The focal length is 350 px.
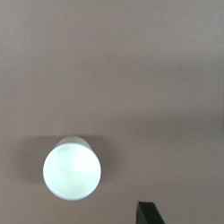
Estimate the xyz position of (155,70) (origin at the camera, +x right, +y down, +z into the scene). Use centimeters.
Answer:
(6.4, -6.4, 54.2)

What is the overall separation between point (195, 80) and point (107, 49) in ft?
0.47

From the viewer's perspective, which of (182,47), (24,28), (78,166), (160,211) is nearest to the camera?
(78,166)

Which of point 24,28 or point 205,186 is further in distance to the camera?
point 205,186

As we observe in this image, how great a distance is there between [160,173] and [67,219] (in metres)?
0.17

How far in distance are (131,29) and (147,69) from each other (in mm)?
65

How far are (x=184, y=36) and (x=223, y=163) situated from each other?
20.9 centimetres

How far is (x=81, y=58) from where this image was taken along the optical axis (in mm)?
523

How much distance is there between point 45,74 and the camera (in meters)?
0.52

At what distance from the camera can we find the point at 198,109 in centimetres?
56.2

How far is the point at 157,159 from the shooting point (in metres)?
0.57

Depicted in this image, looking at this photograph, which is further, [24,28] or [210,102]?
[210,102]

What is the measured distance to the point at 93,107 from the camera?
540mm

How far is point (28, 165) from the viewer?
0.54 metres

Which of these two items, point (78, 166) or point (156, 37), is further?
point (156, 37)

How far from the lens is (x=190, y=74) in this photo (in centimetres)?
55.0

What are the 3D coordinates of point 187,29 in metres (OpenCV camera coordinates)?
(0.112, -0.123, 0.537)

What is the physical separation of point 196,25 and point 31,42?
24.8 cm

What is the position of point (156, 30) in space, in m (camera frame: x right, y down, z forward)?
(0.065, -0.122, 0.531)

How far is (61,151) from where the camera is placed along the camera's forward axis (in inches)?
18.29

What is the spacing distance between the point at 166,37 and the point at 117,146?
0.595 ft

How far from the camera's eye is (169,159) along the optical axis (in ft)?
1.87

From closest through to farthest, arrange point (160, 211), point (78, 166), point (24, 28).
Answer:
1. point (78, 166)
2. point (24, 28)
3. point (160, 211)
